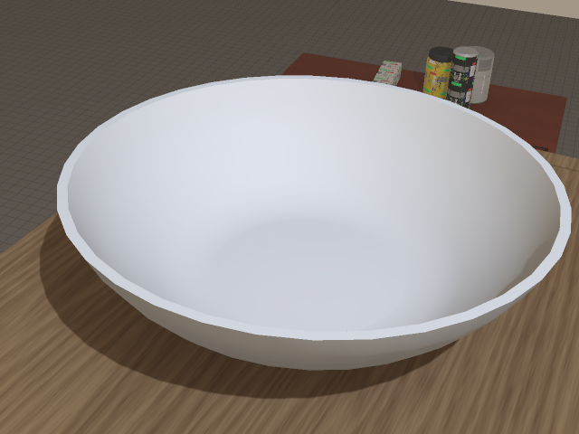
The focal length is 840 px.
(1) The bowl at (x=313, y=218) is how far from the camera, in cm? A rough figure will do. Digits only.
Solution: 30
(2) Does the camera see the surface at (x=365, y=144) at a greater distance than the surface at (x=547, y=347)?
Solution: Yes.
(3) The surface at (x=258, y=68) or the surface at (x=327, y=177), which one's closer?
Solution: surface at (x=327, y=177)
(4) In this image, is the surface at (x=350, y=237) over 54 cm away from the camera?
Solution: No.
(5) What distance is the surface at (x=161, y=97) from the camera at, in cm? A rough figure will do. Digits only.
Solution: 29
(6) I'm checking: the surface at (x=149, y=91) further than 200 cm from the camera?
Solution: Yes.
